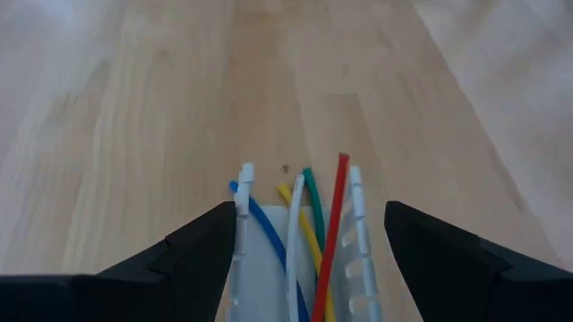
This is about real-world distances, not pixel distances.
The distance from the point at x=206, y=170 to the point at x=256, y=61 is ten centimetres.
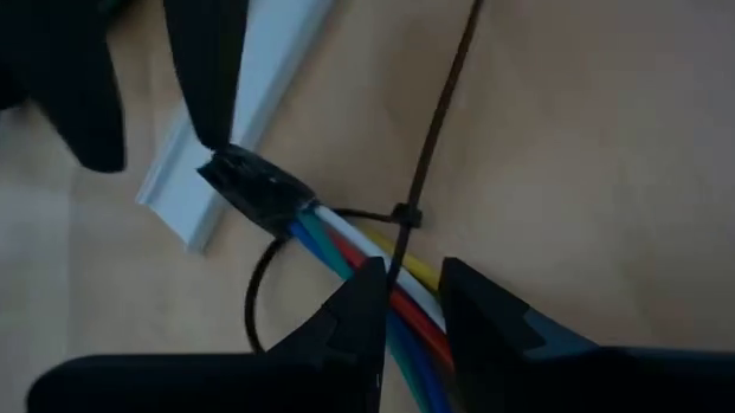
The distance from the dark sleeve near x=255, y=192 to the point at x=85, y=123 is six centimetres.
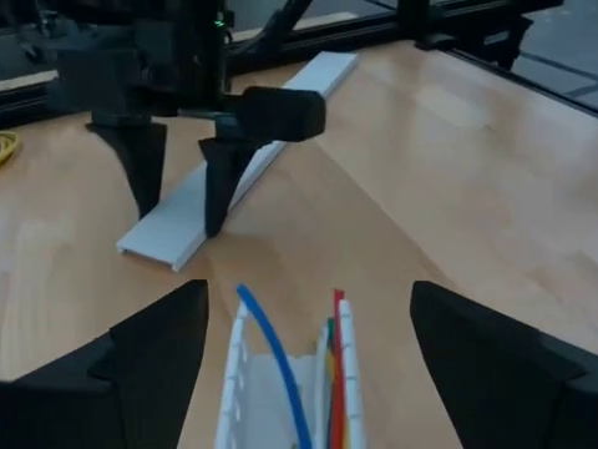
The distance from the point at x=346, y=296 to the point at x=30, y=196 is twenty-nine centimetres.
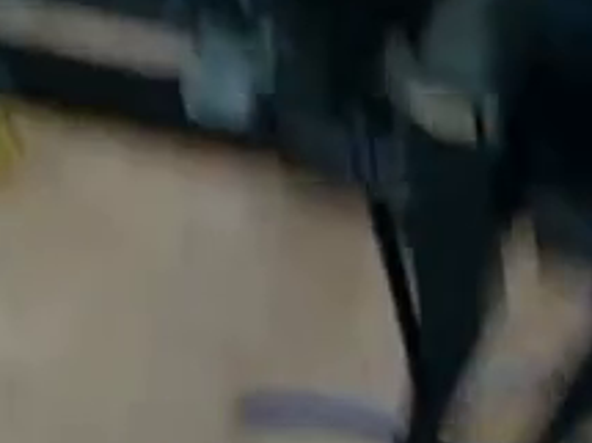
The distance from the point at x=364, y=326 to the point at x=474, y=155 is twenty-one centimetres.
